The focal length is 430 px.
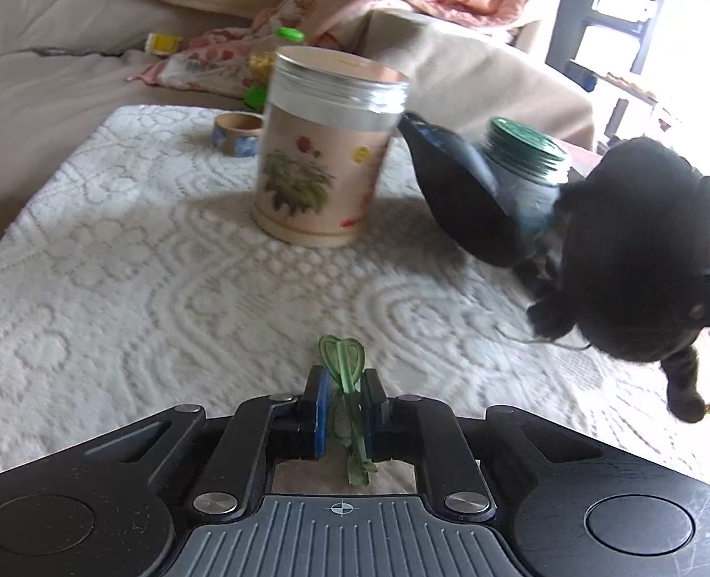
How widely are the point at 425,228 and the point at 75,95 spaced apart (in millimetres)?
562

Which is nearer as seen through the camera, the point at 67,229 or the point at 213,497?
the point at 213,497

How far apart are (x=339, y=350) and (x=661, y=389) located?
0.729ft

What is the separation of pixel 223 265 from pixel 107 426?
0.106 m

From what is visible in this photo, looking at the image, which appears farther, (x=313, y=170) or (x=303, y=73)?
(x=313, y=170)

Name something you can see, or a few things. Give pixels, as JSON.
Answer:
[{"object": "green hair tie", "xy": [343, 362]}]

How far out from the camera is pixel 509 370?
0.675ft

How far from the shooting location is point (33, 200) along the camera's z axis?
207mm

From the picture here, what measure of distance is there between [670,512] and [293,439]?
8.0 centimetres

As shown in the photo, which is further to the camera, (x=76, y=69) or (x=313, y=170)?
(x=76, y=69)

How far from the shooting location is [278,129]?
0.205 metres

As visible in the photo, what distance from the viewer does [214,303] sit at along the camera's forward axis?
7.48 inches

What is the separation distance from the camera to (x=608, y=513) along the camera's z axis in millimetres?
54

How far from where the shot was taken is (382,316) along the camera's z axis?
213mm

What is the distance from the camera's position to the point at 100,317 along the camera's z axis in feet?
0.538

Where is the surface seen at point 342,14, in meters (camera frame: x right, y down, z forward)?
(-0.013, -0.364, 0.485)

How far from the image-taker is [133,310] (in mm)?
173

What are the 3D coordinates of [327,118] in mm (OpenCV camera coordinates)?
(-13, -81, 193)
